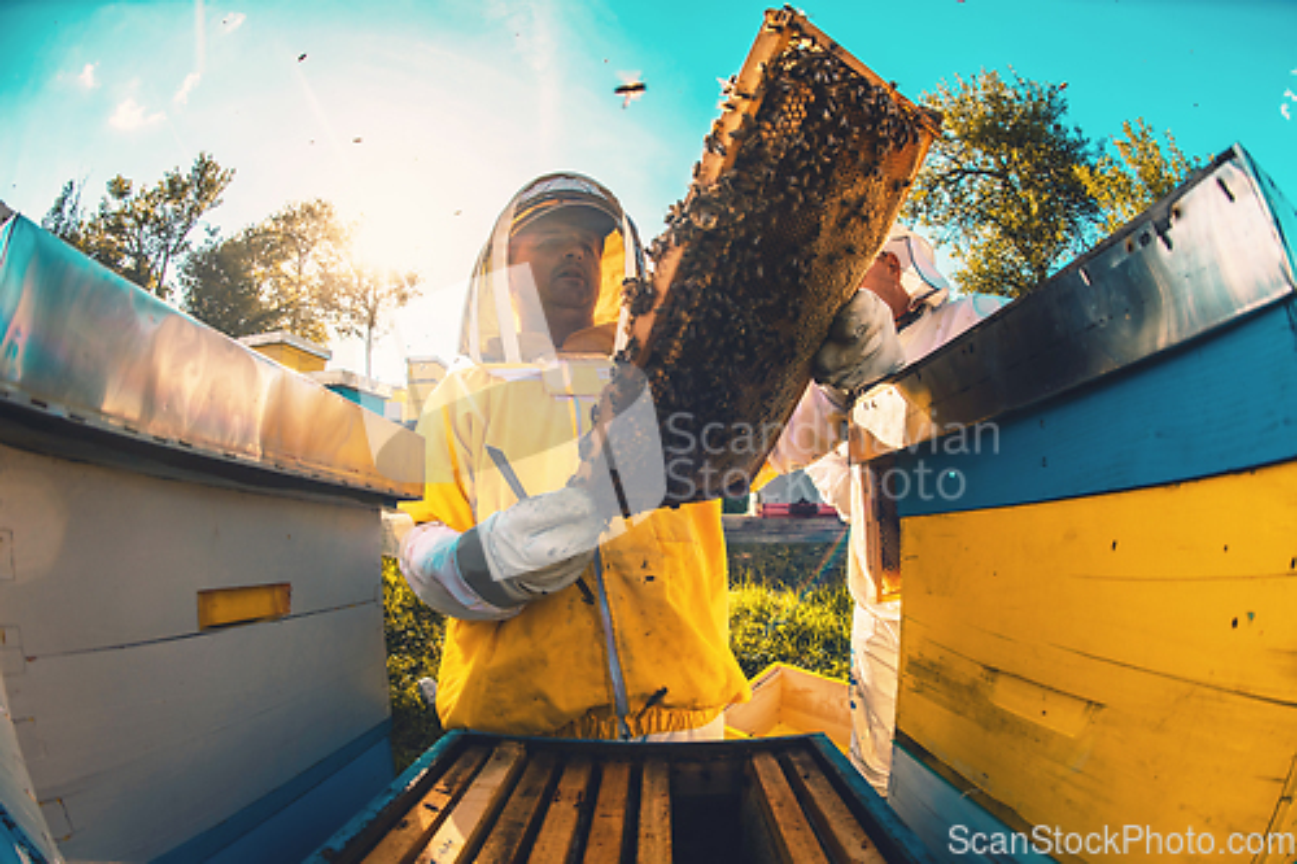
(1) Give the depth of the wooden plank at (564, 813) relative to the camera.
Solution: about 0.81 m
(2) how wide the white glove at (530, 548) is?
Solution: about 0.14 m
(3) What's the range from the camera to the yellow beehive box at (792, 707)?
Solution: about 2.12 m
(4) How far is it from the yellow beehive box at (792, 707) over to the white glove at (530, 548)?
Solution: about 1.44 m
